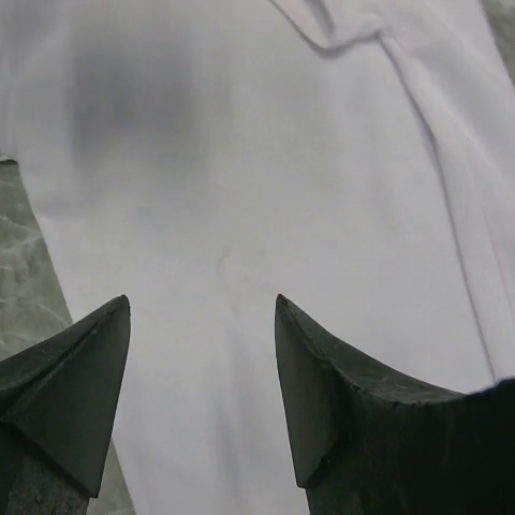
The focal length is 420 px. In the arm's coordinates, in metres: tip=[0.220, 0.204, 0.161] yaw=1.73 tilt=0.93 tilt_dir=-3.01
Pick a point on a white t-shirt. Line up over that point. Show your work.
White t-shirt: at (222, 155)
Spot straight below the gripper: (202, 292)
Gap right in the image ≈ 0.014 m
Gap up in the image ≈ 0.099 m
Image right, in the arm's axes = (cos(yaw), sin(yaw)) = (cos(1.73), sin(1.73)) = (-0.159, 0.987)
Image up, in the arm's axes = (-sin(yaw), cos(yaw)) = (-0.987, -0.159)
Move = gap right × image right + gap up × image up = 0.014 × (-0.159, 0.987) + 0.099 × (-0.987, -0.159) = (-0.100, -0.002) m
Target = tip + move = (0.220, 0.204) + (-0.100, -0.002) = (0.120, 0.202) m
Length of the move = √((-0.100)² + (-0.002)²) = 0.100 m
Lined up before moving (within 0.02 m)? 0.100 ≥ 0.02, so no
